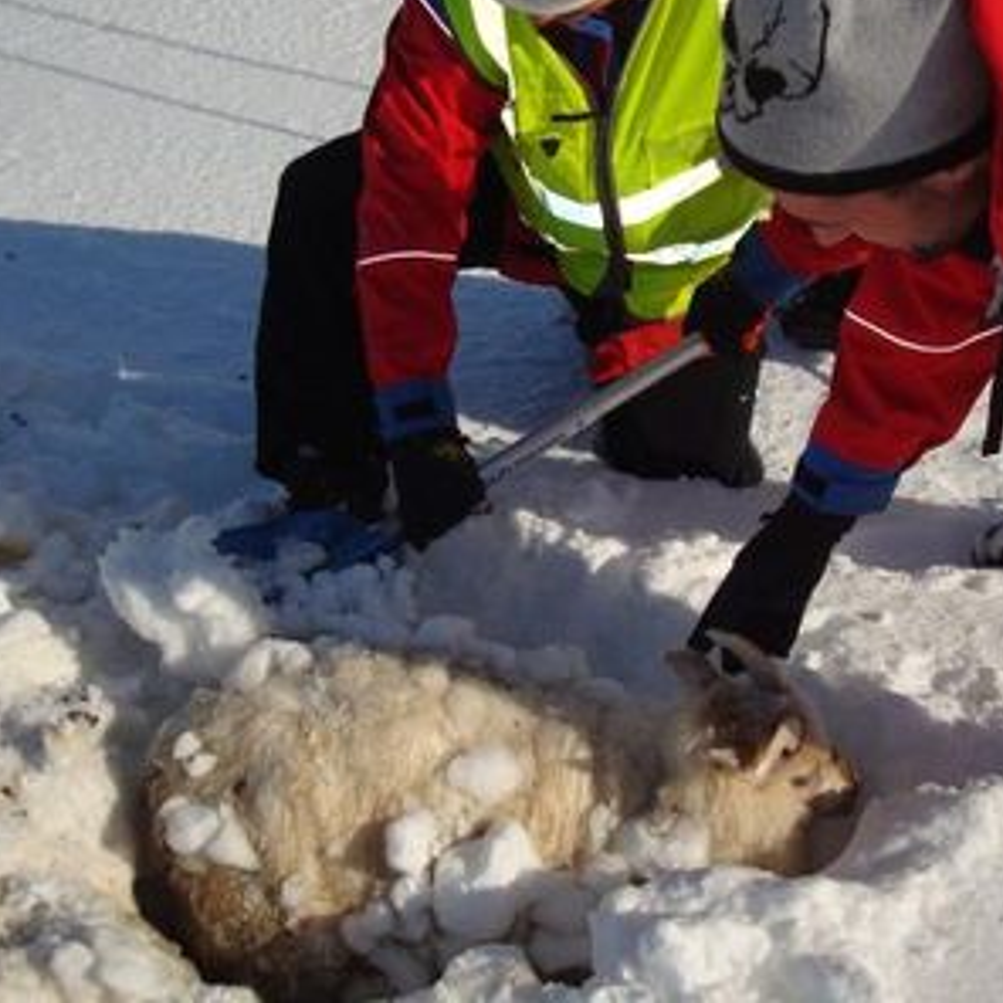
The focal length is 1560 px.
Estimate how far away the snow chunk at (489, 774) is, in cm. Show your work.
Edges: (444, 774), (525, 774)
Real size ≈ 10.7 cm
Size in pixels = 525 − 444 = 81 px
Depth = focal length × real size ÷ size in pixels = 1560 × 10.7 ÷ 81 = 206.1 cm
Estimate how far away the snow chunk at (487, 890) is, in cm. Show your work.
Edges: (493, 825), (493, 940)
Real size ≈ 14.7 cm
Size in pixels = 940 − 825 = 115 px
Depth = focal length × real size ÷ size in pixels = 1560 × 14.7 ÷ 115 = 199.4 cm
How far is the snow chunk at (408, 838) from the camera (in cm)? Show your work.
Edges: (413, 810), (412, 875)
Real size ≈ 8.4 cm
Size in pixels = √((413 − 412)² + (875 − 810)²) = 65 px
Depth = focal length × real size ÷ size in pixels = 1560 × 8.4 ÷ 65 = 201.6 cm
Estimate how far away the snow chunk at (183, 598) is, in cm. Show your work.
Edges: (118, 529), (223, 674)
Real size ≈ 26.5 cm
Size in pixels = √((223 − 118)² + (674 − 529)²) = 179 px
Depth = focal length × real size ÷ size in pixels = 1560 × 26.5 ÷ 179 = 230.9 cm
